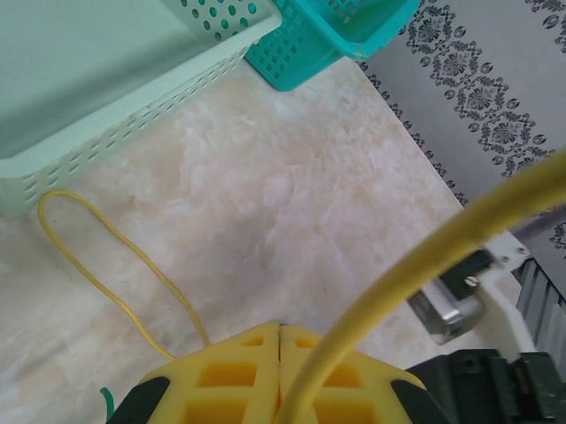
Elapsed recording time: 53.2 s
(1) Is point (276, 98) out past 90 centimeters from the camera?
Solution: Nope.
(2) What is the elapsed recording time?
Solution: 53.2 seconds
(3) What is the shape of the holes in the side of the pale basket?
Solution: The holes are rounded.
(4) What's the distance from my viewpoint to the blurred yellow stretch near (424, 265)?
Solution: 3.9 centimeters.
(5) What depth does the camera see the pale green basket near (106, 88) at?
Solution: 27.2 centimeters.
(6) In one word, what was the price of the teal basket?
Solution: Unknown
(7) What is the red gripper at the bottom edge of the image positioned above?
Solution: The gripper at the bottom edge is yellow rather than red, and it is above a pale, marbled surface.
